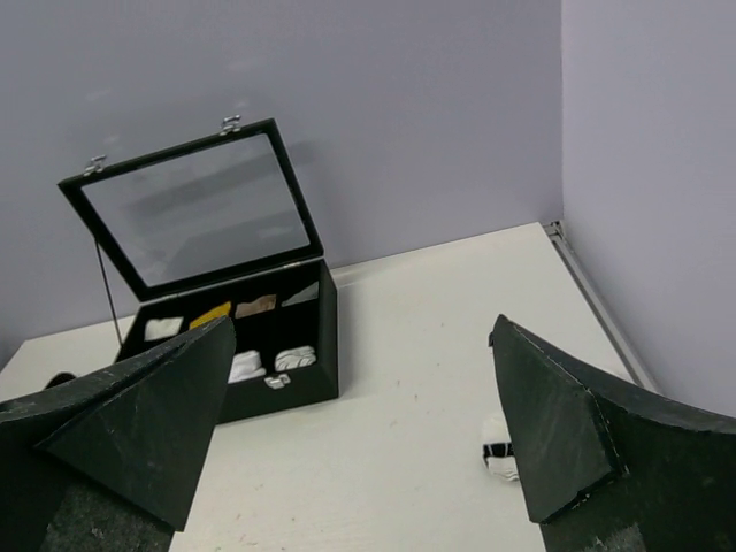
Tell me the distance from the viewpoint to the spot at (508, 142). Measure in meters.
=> Around 0.731 m.
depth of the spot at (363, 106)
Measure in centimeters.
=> Around 68.8 cm.
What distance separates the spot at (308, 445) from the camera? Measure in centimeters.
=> Around 59.4 cm.
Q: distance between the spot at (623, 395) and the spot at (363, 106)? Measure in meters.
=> Around 0.667 m.
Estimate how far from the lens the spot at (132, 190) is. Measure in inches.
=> Around 27.9 in.
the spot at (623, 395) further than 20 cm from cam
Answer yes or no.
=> No.
